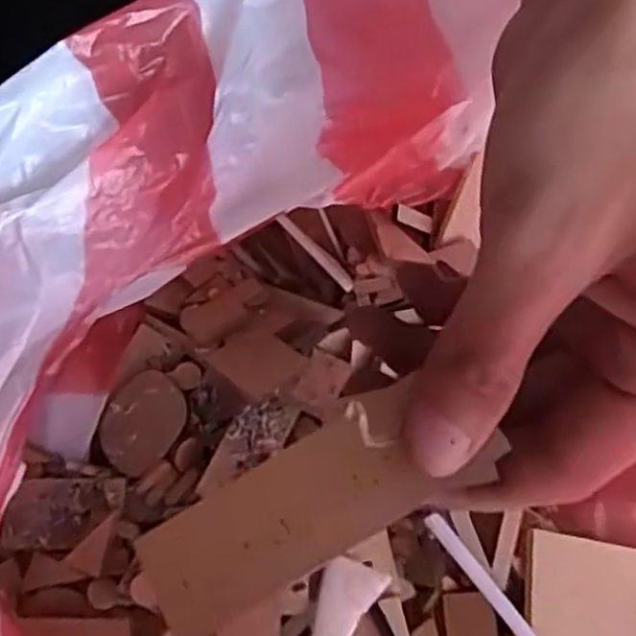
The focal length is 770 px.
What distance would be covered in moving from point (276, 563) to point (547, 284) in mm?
83

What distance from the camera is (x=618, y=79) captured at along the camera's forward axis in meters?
0.146

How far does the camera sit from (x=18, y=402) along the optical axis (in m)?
0.207

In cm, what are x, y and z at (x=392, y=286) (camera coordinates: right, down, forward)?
(2.7, -1.2, 28.1)

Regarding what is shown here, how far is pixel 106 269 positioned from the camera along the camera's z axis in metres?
0.212

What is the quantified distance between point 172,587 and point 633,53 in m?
0.146

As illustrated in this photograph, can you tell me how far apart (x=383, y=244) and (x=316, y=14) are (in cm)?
9.1

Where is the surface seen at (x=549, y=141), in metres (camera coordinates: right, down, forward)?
(0.045, -0.034, 0.150)

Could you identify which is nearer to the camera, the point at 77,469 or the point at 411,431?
the point at 411,431

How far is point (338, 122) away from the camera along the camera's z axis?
236mm

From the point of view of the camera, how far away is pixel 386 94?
0.233 metres

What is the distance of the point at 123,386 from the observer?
26.0 cm

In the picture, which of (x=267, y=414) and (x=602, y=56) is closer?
(x=602, y=56)

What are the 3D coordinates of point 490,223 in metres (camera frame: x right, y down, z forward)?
(0.035, -0.020, 0.161)

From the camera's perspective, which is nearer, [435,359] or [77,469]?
[435,359]

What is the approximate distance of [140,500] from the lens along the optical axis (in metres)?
0.248

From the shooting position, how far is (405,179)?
11.41 inches

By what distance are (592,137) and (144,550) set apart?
0.130 metres

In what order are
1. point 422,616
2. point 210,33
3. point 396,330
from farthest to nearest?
point 422,616 → point 210,33 → point 396,330

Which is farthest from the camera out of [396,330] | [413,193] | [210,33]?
[413,193]

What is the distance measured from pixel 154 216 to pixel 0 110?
50 mm

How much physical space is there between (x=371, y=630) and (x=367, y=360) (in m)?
0.082

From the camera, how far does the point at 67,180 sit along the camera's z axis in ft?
0.674
